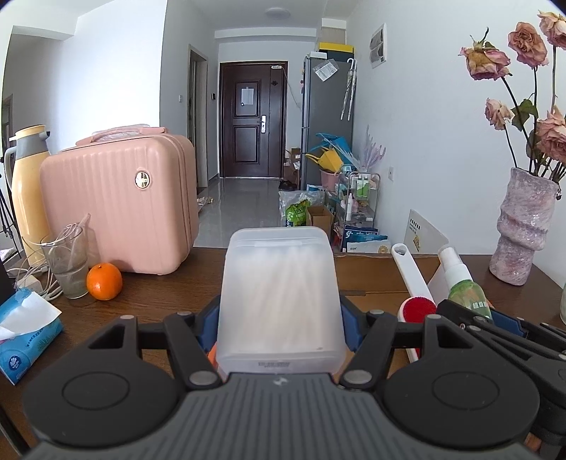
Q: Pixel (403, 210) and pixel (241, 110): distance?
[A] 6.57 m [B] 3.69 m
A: B
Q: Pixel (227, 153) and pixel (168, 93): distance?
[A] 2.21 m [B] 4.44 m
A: A
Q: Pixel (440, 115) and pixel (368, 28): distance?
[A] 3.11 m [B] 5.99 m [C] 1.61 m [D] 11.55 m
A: C
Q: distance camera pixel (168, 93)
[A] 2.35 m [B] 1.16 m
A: A
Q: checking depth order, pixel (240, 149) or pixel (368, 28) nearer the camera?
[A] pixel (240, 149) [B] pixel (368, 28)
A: B
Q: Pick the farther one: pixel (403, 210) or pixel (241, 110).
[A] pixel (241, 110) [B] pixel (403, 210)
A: A
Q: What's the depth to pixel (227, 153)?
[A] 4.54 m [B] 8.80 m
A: A
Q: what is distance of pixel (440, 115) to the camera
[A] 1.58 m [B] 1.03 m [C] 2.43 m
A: B
